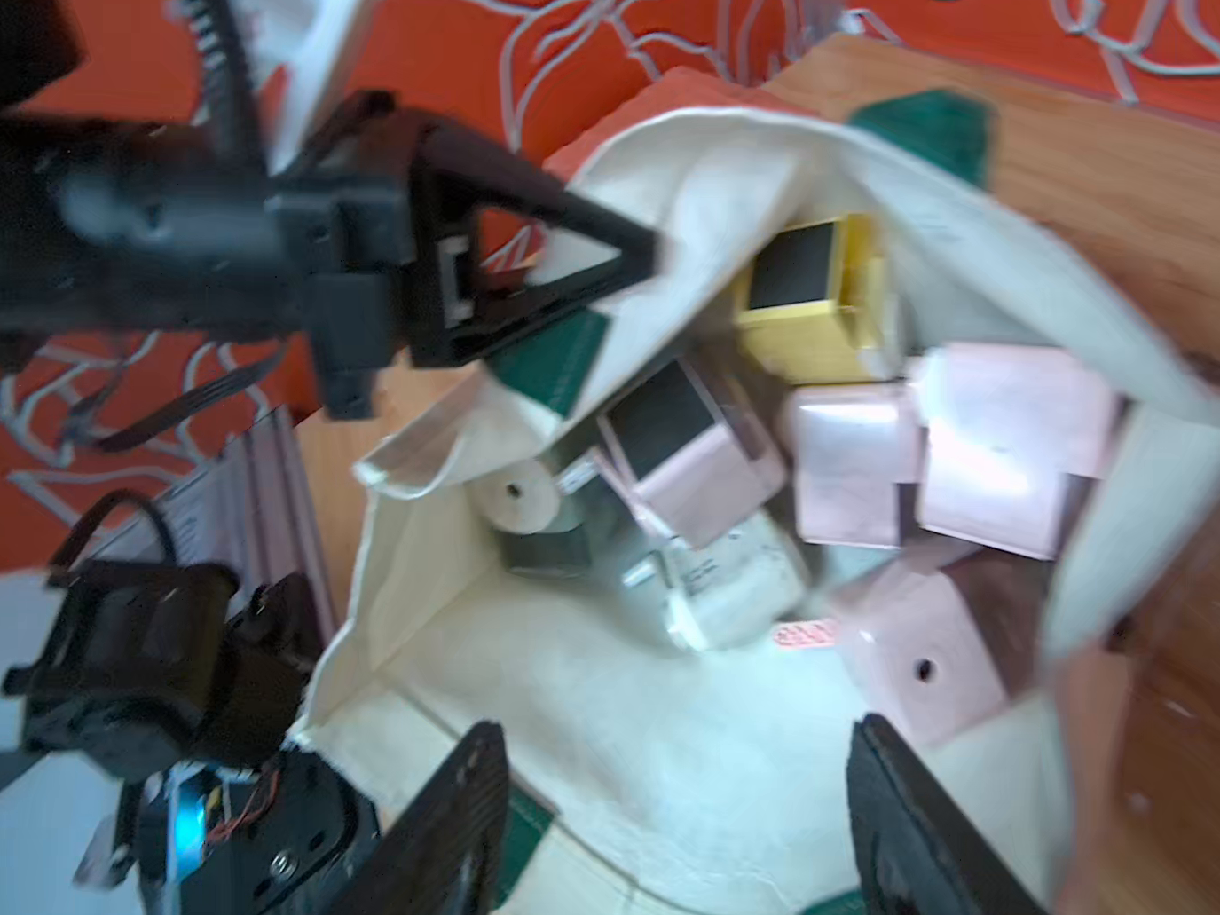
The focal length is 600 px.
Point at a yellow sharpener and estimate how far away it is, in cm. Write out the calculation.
Pixel: (814, 284)
Edge pixels: (735, 306), (889, 295)
Apparent size = √((889 − 735)² + (306 − 295)²) = 154 px
True size ≈ 7.1 cm
Depth = focal length × true size ÷ apparent size = 600 × 7.1 ÷ 154 = 27.7 cm
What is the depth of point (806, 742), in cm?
28.0
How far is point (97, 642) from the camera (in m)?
0.292
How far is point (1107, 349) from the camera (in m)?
0.144
